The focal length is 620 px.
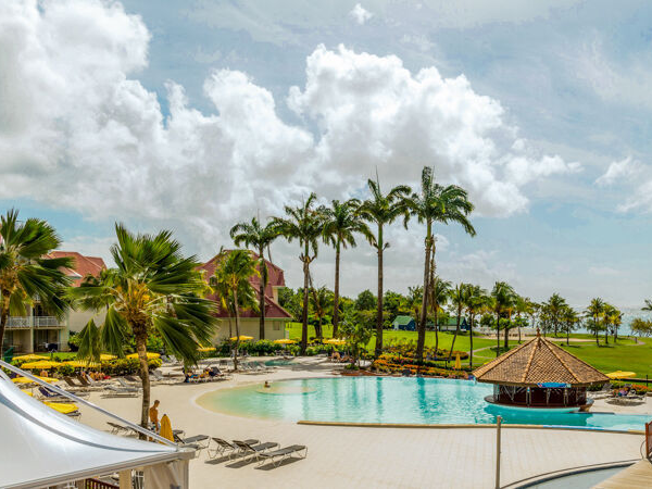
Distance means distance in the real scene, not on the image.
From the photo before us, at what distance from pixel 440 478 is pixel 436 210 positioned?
99.6 ft

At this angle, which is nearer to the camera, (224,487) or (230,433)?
(224,487)

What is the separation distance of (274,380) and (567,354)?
17.5 metres

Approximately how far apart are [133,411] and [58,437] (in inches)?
822

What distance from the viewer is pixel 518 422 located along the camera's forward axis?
2627cm

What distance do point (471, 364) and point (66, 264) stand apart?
32.0 m

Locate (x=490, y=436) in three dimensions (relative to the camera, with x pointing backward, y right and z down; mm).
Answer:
(-21018, 5739, 6682)

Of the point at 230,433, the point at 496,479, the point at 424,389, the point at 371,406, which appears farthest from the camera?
the point at 424,389

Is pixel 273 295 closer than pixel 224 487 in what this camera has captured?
No

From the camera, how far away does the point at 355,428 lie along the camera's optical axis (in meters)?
23.1

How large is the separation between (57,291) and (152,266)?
10619 millimetres

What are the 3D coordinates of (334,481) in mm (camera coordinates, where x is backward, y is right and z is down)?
(-15608, 244, 5930)

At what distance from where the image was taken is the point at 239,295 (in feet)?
174

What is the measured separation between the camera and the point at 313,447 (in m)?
19.8

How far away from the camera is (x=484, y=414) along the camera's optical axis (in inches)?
1098

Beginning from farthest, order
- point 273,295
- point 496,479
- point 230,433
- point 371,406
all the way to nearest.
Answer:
1. point 273,295
2. point 371,406
3. point 230,433
4. point 496,479

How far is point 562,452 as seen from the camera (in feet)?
60.0

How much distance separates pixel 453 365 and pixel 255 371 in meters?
17.1

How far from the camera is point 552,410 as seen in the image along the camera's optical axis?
27777 millimetres

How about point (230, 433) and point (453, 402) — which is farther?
point (453, 402)

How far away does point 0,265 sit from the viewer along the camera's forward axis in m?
25.4

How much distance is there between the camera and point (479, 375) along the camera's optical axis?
2994 cm

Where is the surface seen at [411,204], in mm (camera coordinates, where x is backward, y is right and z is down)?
(-45121, 6330, -2913)
